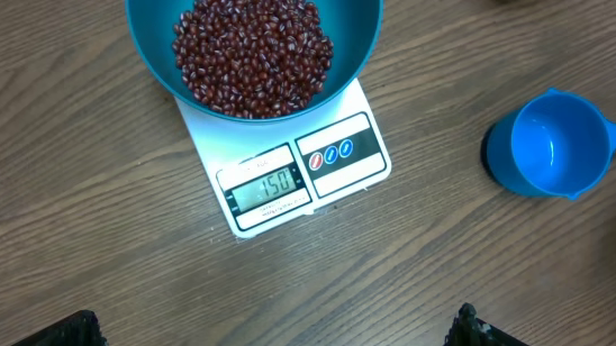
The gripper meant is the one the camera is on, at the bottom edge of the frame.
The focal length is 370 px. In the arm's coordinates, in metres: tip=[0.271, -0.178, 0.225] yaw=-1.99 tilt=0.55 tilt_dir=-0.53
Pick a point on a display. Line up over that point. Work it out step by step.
Display: at (264, 187)
Going straight down, the gripper lands at: (262, 263)
Error right in the image ~ 0.001 m
Error up in the image ~ 0.067 m
Image right, in the arm's axes = (cos(yaw), sin(yaw)) = (cos(-1.99), sin(-1.99)) = (-0.407, -0.913)
Image up, in the arm's axes = (-sin(yaw), cos(yaw)) = (0.913, -0.407)
Move = error right * image right + error up * image up = 0.001 * (-0.407, -0.913) + 0.067 * (0.913, -0.407) = (0.061, -0.028) m
Goal = tip + move = (0.271, -0.178) + (0.061, -0.028) = (0.332, -0.206) m
Length of the move = sqrt(0.061**2 + (-0.028)**2) = 0.067 m
Lined up to begin with (within 0.02 m)? 0.067 >= 0.02, so no
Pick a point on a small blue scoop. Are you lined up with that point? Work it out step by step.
Small blue scoop: at (547, 145)
Going straight down, the gripper lands at: (262, 263)
Error right in the image ~ 0.275 m
Error up in the image ~ 0.114 m
Image right, in the arm's axes = (cos(yaw), sin(yaw)) = (cos(-1.99), sin(-1.99)) = (-0.407, -0.913)
Image up, in the arm's axes = (-sin(yaw), cos(yaw)) = (0.913, -0.407)
Move = error right * image right + error up * image up = 0.275 * (-0.407, -0.913) + 0.114 * (0.913, -0.407) = (-0.008, -0.297) m
Goal = tip + move = (0.271, -0.178) + (-0.008, -0.297) = (0.263, -0.475) m
Length of the move = sqrt((-0.008)**2 + (-0.297)**2) = 0.297 m
Lined up (within 0.02 m)? 0.297 >= 0.02, so no
